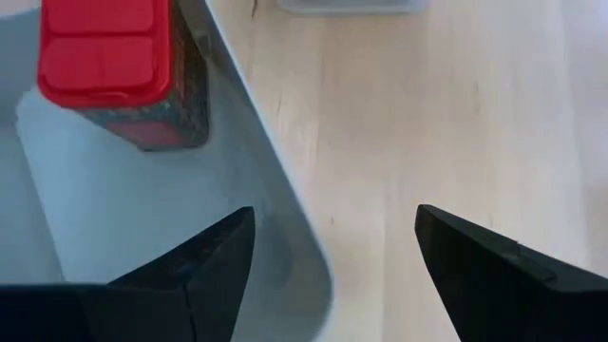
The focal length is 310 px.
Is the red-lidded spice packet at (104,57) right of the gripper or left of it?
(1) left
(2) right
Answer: 1
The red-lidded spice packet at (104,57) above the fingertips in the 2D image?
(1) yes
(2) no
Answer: 1
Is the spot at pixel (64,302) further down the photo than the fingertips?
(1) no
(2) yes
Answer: 2
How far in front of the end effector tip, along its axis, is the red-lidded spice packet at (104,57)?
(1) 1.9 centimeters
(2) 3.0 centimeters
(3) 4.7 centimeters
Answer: 2
